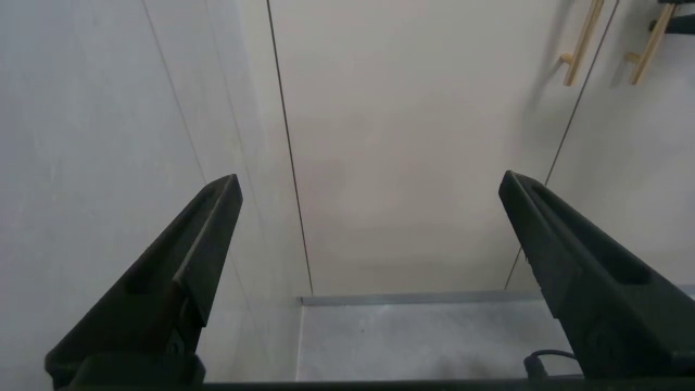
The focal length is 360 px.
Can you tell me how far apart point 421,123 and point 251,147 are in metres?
0.228

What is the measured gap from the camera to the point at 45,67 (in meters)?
0.138

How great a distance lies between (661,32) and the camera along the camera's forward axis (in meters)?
0.398

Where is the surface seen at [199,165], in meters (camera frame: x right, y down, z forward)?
(-0.114, -0.026, 0.270)

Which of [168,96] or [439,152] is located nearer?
[168,96]

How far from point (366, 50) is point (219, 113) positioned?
0.197m

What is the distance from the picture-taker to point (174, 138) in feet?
0.761

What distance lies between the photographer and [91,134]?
0.160 meters

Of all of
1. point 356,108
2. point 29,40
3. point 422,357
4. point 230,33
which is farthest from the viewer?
point 422,357

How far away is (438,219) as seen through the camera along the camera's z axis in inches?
23.53

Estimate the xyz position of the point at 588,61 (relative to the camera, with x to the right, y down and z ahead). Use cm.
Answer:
(30.1, -17.2, 43.9)

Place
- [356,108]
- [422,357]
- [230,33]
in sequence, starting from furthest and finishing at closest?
[422,357] → [356,108] → [230,33]

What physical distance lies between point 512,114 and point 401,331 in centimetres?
51.0

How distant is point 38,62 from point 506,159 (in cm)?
53.0

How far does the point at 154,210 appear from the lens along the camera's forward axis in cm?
21.1

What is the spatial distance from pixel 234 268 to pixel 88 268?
0.659 feet

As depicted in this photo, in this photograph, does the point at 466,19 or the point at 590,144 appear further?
the point at 590,144

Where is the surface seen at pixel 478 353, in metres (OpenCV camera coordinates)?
(0.273, 0.324, 0.737)

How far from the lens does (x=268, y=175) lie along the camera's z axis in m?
0.497

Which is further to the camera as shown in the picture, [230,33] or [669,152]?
[669,152]

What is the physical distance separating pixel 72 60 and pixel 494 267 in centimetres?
70.1

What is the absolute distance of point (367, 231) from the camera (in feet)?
2.003

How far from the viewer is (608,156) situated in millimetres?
529
